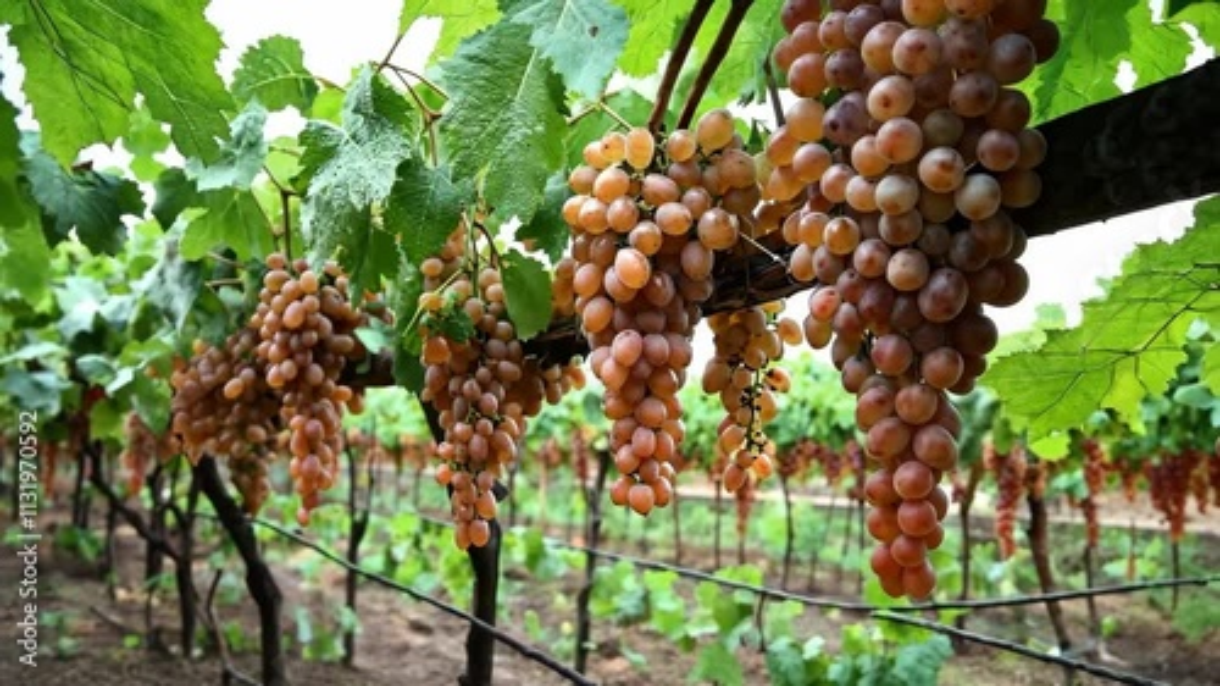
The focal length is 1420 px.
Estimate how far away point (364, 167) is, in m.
1.007
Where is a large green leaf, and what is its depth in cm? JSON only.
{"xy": [352, 167], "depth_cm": 101.3}
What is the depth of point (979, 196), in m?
0.669
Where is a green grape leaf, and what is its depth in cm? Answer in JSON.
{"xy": [503, 118], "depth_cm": 88.6}
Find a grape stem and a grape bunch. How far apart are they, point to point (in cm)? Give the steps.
Grape stem: at (423, 113), depth ≈ 114.7 cm
Grape bunch: at (652, 277), depth ≈ 83.5 cm
Difference across the image ≈ 23.0 cm
Depth difference = 114.7 - 83.5 = 31.2 cm
Straight-line distance = √(difference across the image² + depth difference²) = √(23.0² + 31.2²) = 38.8 cm
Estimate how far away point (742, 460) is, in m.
0.914
